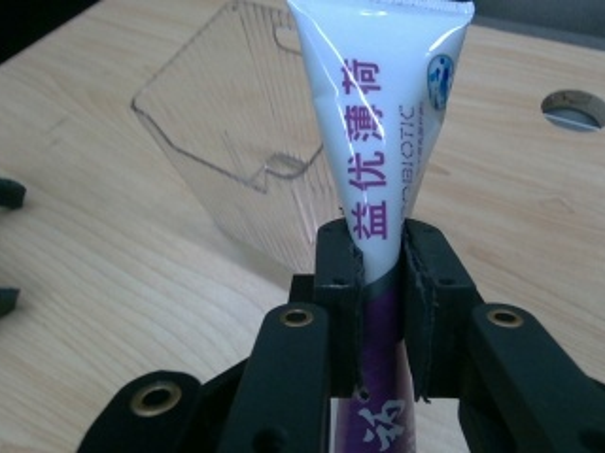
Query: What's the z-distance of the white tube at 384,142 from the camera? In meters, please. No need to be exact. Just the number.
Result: 0.08
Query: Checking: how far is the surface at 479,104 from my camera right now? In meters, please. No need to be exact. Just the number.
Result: 0.32
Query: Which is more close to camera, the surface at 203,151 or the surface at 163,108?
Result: surface at 163,108
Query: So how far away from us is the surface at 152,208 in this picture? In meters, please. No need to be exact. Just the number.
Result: 0.32
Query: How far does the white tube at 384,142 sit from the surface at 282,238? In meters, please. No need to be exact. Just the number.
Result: 0.15
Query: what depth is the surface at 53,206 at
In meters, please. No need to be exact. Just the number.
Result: 0.34
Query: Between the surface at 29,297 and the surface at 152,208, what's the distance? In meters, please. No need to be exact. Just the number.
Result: 0.10
